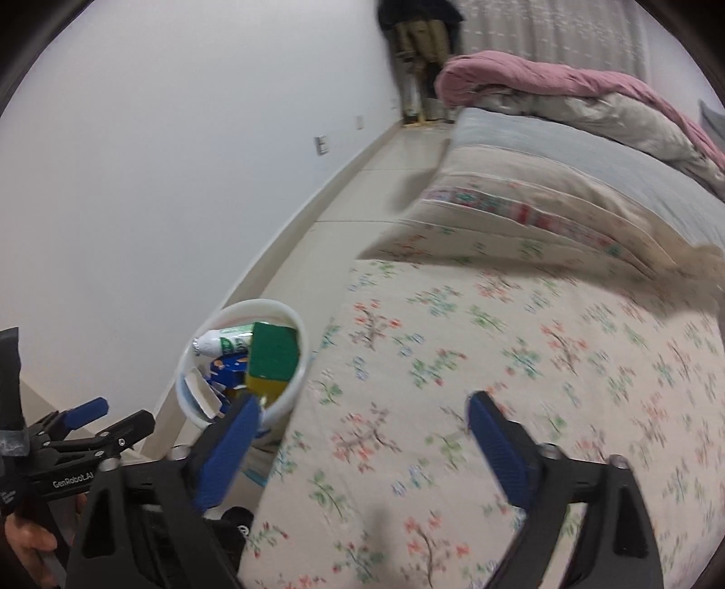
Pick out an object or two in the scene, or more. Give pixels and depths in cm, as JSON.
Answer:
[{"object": "floral sofa", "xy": [498, 345], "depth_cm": 24.2}]

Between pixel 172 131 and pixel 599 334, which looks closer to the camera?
pixel 599 334

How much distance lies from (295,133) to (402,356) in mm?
996

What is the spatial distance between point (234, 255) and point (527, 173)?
0.742 meters

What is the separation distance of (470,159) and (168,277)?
2.119 feet

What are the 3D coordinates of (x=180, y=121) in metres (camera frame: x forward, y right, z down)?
(0.432, -0.441, -0.473)

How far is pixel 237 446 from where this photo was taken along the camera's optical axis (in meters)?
0.080

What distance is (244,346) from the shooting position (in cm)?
33.7

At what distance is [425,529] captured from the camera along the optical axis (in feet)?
0.505

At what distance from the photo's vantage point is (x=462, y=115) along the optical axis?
0.575 metres

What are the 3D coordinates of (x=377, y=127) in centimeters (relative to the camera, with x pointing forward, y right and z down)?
(160.1, 9.1, -131.2)

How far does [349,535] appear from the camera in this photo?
159 mm

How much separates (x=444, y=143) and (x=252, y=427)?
211.7 cm

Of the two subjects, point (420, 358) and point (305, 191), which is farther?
point (305, 191)

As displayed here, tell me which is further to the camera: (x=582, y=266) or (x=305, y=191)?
(x=305, y=191)

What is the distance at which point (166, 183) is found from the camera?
1.517ft

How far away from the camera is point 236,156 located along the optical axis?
25.33 inches

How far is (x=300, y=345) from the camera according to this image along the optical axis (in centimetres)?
33.0
